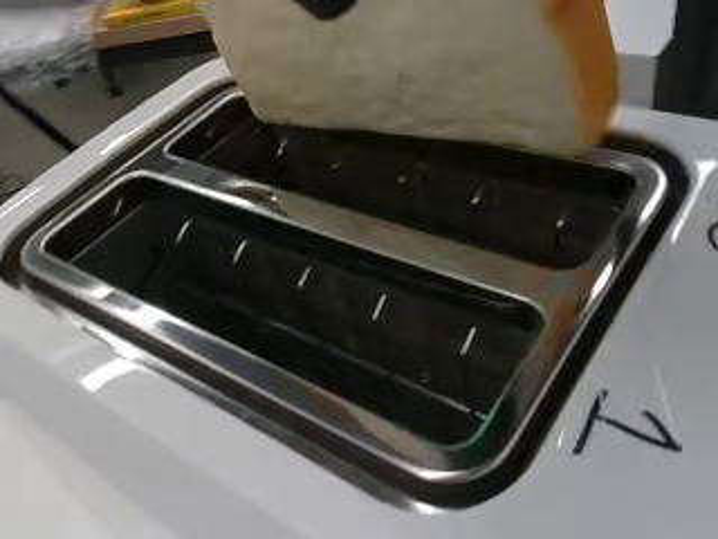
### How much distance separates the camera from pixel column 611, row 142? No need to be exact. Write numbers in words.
Seven inches.

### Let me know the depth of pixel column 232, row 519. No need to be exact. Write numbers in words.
Five inches.

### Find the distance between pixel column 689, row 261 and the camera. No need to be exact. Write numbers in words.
Six inches.

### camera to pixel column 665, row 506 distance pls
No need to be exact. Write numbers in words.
Four inches.

